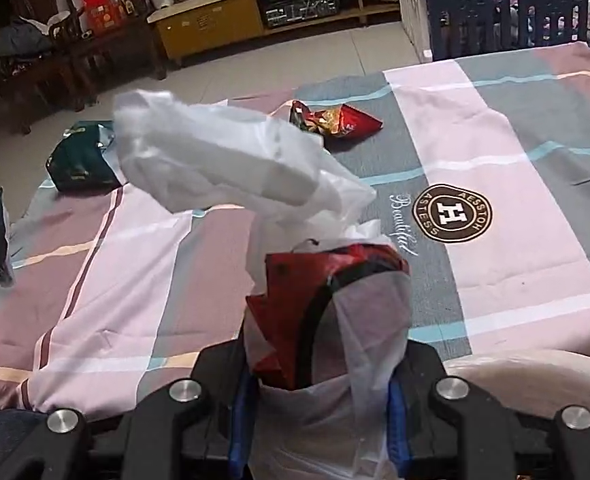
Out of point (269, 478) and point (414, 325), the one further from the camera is point (414, 325).
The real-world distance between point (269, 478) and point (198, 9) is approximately 249.8 cm.
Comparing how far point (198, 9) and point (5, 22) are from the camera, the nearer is point (198, 9).
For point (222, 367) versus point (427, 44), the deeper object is point (427, 44).
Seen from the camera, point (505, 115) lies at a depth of 48.8 cm.
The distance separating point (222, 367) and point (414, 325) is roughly 26.2 cm.
